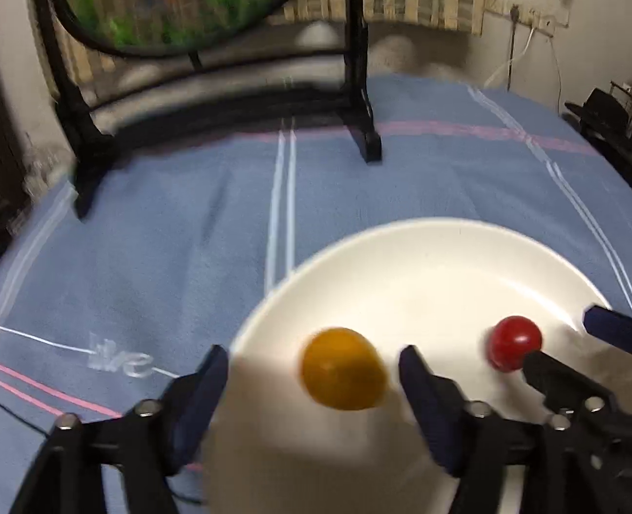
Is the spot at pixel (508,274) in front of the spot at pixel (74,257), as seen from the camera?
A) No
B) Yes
B)
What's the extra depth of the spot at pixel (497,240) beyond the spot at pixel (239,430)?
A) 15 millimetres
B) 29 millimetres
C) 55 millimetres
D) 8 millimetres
C)
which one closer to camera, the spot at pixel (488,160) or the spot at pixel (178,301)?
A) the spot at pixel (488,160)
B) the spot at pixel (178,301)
B)
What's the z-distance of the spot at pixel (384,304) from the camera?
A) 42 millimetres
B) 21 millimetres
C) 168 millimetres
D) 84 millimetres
C)
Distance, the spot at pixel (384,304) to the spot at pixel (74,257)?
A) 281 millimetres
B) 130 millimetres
A)
